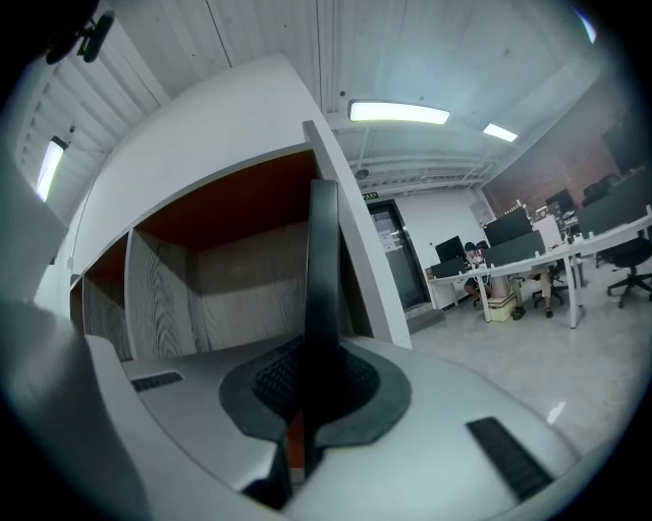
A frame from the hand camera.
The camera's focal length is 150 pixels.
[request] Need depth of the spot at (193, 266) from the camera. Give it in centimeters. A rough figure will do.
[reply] Around 23 cm
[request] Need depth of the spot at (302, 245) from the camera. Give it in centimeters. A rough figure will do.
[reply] Around 24 cm
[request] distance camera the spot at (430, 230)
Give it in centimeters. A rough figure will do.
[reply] Around 299 cm
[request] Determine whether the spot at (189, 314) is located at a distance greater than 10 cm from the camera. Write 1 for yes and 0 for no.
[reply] 1
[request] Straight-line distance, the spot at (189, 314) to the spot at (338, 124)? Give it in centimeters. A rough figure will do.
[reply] Around 192 cm
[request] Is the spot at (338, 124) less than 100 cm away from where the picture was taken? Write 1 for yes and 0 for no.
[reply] 0
